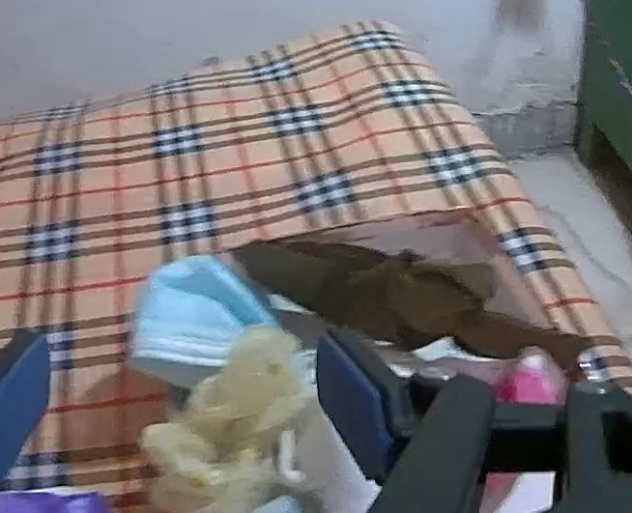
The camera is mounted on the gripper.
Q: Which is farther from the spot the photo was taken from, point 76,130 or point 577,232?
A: point 577,232
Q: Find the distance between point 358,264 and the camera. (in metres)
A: 0.374
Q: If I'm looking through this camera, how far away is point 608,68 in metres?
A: 1.087
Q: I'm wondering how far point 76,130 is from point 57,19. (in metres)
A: 0.519
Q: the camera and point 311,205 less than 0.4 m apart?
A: no
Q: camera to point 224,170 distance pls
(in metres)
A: 0.545
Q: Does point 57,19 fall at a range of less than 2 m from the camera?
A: yes
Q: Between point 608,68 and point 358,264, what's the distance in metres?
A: 0.902
